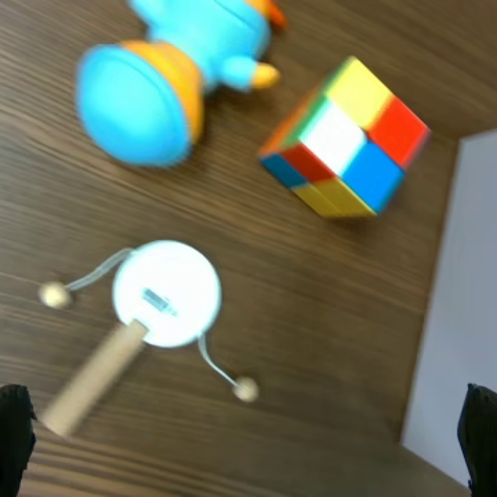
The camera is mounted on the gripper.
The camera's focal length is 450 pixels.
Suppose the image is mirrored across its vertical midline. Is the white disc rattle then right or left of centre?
right

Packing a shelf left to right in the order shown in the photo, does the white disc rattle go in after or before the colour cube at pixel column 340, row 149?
before

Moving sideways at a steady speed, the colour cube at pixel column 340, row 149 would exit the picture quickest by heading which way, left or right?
right

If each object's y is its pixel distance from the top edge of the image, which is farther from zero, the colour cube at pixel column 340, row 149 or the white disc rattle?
the white disc rattle

